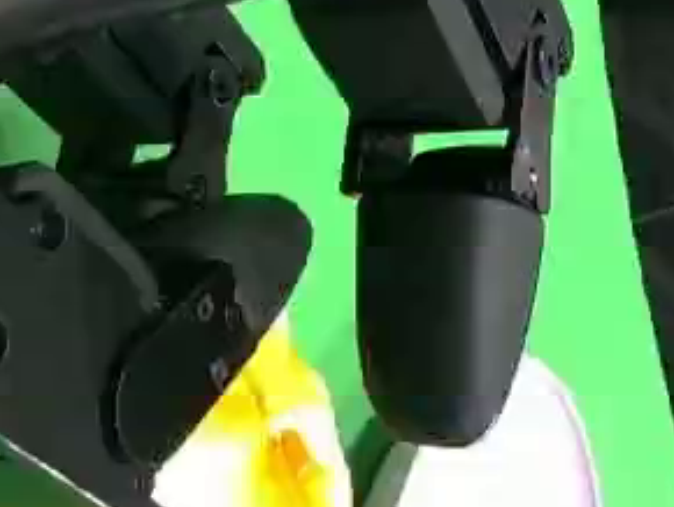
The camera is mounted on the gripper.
How far does the camera sit from pixel <277, 380>, in m?
Answer: 0.216 m
Please tell me whether pixel <654, 308> or pixel <268, 161> is farther from the camera.
Answer: pixel <654, 308>
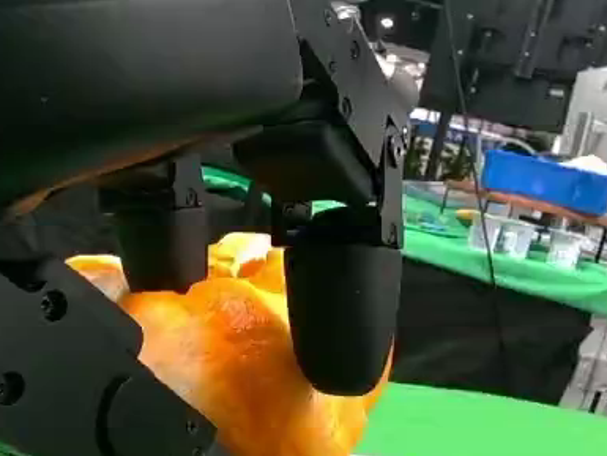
How far does the camera sit from pixel <402, 30>, in m?
Answer: 6.204 m
Please tell me whether pixel <517, 93> or pixel <333, 327> is farther from the camera.
Answer: pixel <517, 93>
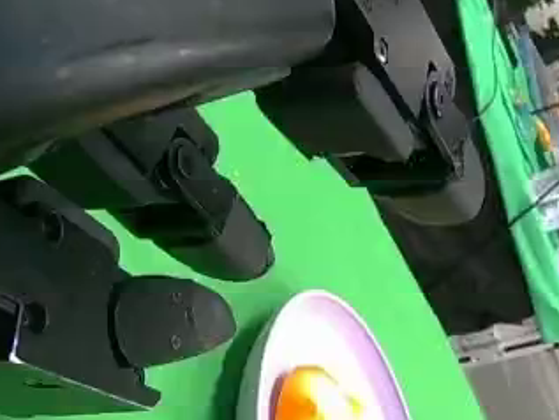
How far does the camera sit from pixel <223, 166>, in m?
Answer: 0.379 m
Please tell me whether pixel <443, 226> or pixel <531, 405> is farther from the camera.
Answer: pixel <531, 405>
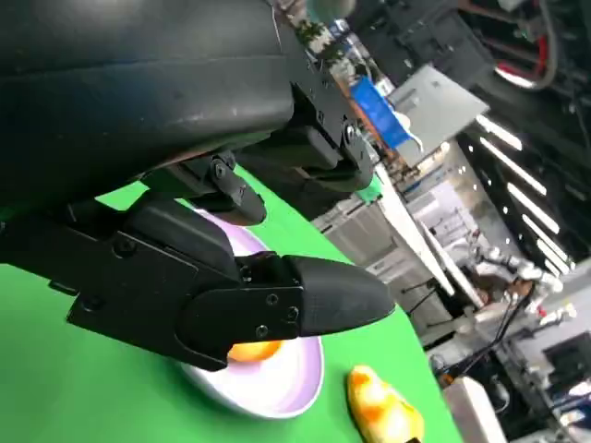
How far does the camera sit from pixel <72, 330>, in m?
Answer: 0.202 m
Please tell me whether pixel <508, 72> or pixel <366, 345> is farther from the camera.
Answer: pixel <508, 72>
